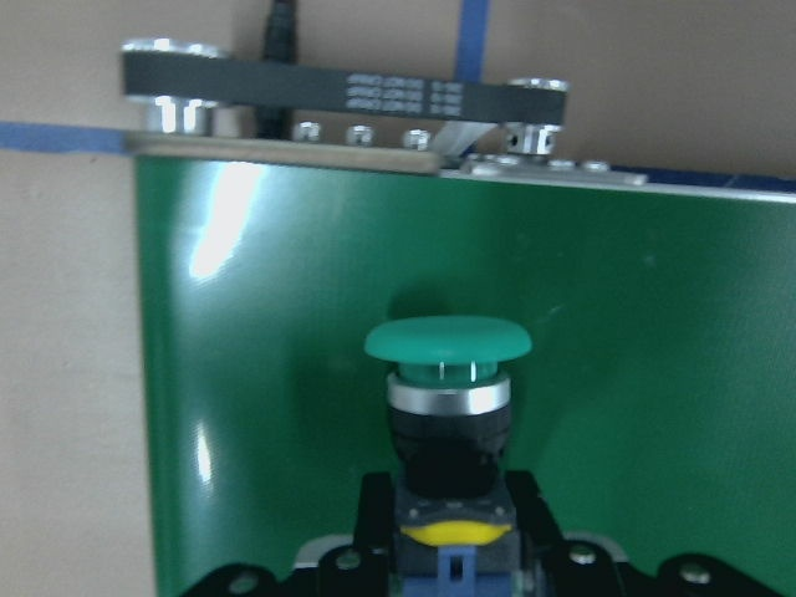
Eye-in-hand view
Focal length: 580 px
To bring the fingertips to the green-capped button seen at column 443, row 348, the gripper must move 0.2 cm left, 4.9 cm up and 1.9 cm back.
